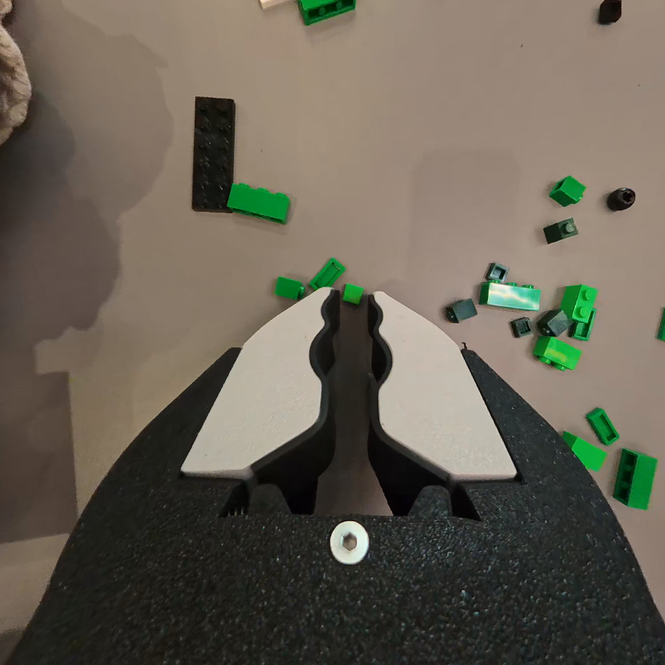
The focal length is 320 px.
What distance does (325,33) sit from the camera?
141 mm

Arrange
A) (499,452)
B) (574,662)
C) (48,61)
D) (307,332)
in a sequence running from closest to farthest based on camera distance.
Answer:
(574,662) → (499,452) → (307,332) → (48,61)

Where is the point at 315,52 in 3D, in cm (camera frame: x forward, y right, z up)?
(14.1, -0.7, 12.6)

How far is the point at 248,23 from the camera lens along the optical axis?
0.14 m

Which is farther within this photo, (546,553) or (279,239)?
(279,239)

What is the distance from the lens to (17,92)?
125 mm

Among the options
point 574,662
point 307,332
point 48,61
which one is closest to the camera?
point 574,662

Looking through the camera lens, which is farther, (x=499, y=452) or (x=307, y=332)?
(x=307, y=332)

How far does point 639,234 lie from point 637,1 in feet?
0.37

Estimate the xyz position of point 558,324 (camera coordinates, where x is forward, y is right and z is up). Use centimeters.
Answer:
(13.8, 10.1, 0.3)

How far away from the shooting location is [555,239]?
139mm

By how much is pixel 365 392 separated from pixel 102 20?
0.20m

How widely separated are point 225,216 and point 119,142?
54 millimetres

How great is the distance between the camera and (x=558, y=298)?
146mm

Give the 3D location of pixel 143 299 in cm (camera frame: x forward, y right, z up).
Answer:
(14.6, -8.1, 1.4)

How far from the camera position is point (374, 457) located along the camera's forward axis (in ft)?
0.25

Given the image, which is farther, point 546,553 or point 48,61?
point 48,61

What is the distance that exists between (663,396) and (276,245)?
19.9 centimetres

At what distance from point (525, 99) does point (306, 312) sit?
0.481ft

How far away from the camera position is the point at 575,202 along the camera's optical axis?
0.14m

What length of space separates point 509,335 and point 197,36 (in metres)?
0.19

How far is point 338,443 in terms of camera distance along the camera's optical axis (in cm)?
14.9

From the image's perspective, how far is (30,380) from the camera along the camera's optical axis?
0.480ft
